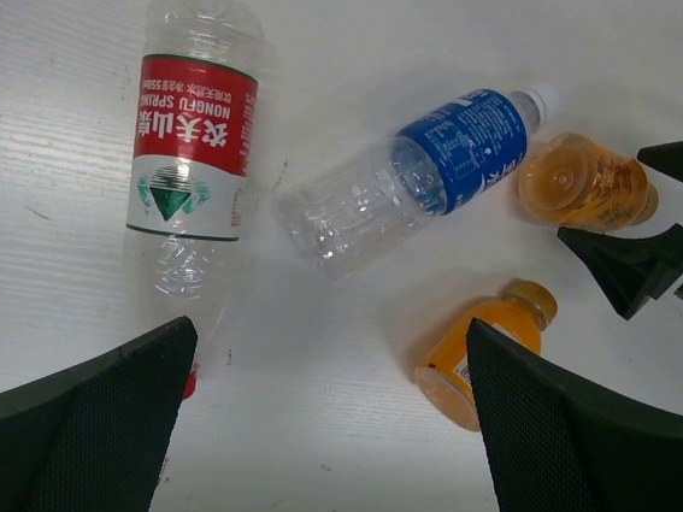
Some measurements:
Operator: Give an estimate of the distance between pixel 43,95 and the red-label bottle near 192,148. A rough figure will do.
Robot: 0.11 metres
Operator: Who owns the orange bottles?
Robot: The photo can't show who owns them, so I can't tell.
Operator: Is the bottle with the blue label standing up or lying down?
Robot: Lying down
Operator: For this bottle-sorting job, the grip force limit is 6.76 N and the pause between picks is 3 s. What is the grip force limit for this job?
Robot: 6.76 N
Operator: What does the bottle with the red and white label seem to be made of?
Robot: Clear plastic
